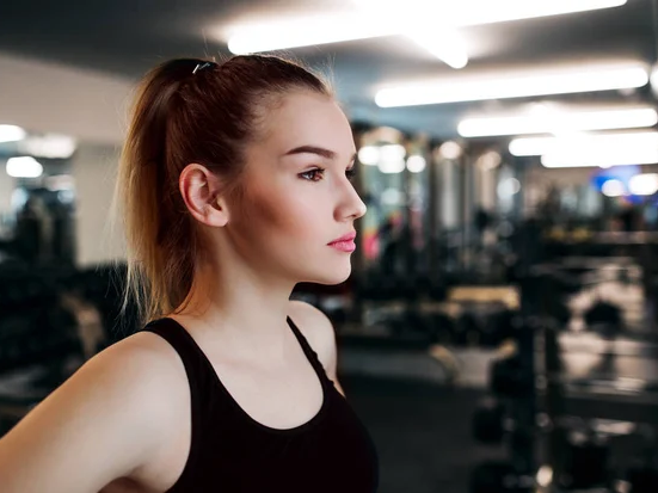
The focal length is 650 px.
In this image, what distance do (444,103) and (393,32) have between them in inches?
98.8

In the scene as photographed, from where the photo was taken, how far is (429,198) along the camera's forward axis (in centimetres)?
787

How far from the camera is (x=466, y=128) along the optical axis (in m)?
7.20

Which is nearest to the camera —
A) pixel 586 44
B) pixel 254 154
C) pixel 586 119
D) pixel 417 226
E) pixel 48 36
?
pixel 254 154

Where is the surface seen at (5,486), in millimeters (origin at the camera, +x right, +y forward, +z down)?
(-247, 500, 184)

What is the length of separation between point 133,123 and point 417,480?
102 inches

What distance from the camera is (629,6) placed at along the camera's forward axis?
8.37ft

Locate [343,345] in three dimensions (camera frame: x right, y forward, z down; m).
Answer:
(0.11, 4.95, 0.75)

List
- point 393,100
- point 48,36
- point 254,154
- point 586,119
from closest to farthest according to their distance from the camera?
point 254,154, point 48,36, point 393,100, point 586,119

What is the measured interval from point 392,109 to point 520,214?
3.42 m

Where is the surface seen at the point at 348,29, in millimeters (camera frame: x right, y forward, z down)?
(69, 2371, -789)

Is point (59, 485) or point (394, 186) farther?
point (394, 186)

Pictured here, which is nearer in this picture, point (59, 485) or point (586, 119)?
point (59, 485)

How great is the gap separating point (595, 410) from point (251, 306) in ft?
7.59

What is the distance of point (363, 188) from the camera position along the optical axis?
18.2 feet

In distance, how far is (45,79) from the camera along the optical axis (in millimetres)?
1320

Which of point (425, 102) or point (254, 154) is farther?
point (425, 102)

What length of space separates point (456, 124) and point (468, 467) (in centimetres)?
454

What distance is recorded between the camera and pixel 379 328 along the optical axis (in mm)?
4983

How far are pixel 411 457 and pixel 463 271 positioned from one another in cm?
352

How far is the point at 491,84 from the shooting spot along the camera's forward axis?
14.9 ft

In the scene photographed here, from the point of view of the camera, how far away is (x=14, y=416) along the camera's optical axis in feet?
5.98

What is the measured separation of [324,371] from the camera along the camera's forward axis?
2.71 feet
